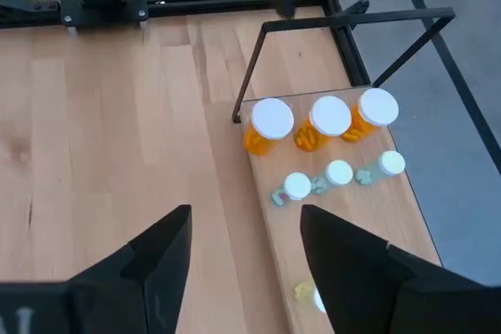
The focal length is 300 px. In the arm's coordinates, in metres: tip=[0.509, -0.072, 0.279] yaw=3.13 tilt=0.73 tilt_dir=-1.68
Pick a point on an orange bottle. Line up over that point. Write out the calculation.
Orange bottle: pixel (273, 119)
Spot straight below the gripper: (201, 258)
Offset right in the image ≈ 0.067 m
Offset up in the image ≈ 0.137 m
Image right, in the arm's axes = (cos(yaw), sin(yaw)) = (cos(3.13), sin(3.13)) = (-1.000, 0.012)
Image up, in the arm's axes = (-sin(yaw), cos(yaw)) = (-0.012, -1.000)
Move = offset right * image right + offset up * image up = 0.067 * (-1.000, 0.012) + 0.137 * (-0.012, -1.000) = (-0.069, -0.136) m
Goal = tip + move = (0.509, -0.072) + (-0.069, -0.136) = (0.440, -0.208) m
Length of the move = sqrt((-0.069)^2 + (-0.136)^2) = 0.153 m
Lined up already (within 0.02 m)? 0.153 >= 0.02, so no
